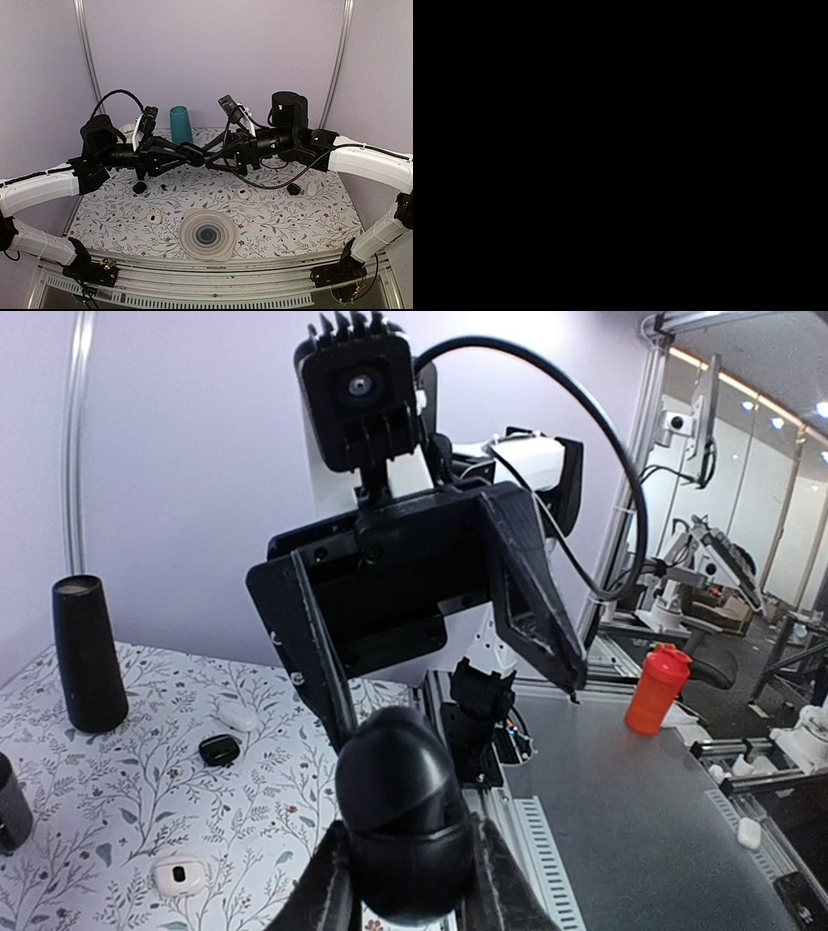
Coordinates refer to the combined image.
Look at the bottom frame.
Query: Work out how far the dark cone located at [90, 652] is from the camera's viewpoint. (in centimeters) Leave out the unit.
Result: 46.6
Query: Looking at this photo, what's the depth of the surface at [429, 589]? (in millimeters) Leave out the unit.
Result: 197
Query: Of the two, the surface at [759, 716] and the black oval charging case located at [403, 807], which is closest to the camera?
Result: black oval charging case located at [403, 807]
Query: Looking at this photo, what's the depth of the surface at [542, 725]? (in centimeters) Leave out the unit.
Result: 73.2
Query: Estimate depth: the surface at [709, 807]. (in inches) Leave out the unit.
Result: 22.0
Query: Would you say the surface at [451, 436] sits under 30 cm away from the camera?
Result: no
